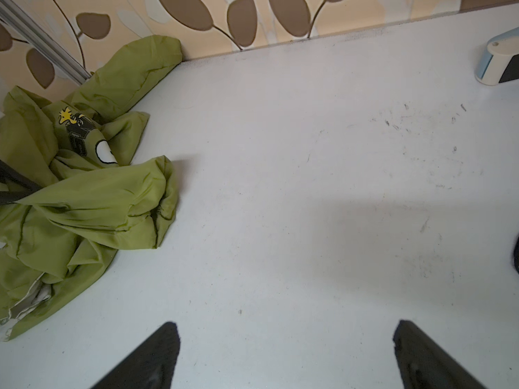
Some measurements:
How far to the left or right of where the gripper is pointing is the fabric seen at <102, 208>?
left 27.0 centimeters
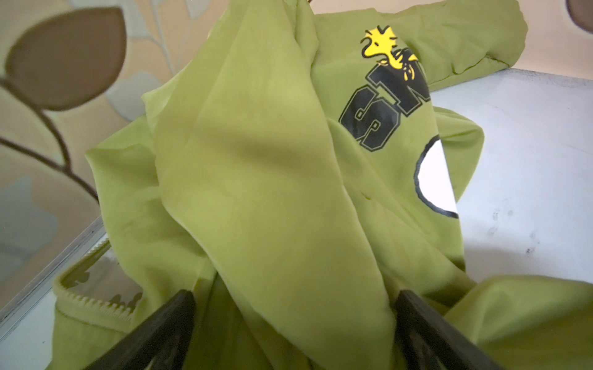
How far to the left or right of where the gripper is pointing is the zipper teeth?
left 9.1 centimeters
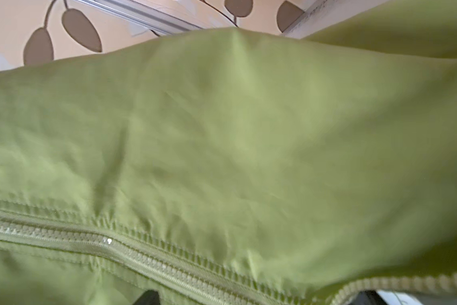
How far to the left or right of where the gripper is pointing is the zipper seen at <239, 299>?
left 0.9 centimeters
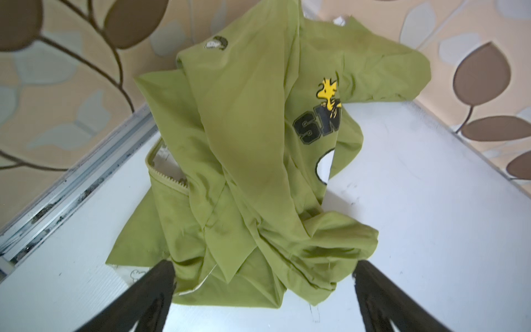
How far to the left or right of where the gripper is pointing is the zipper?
left 10.4 centimeters
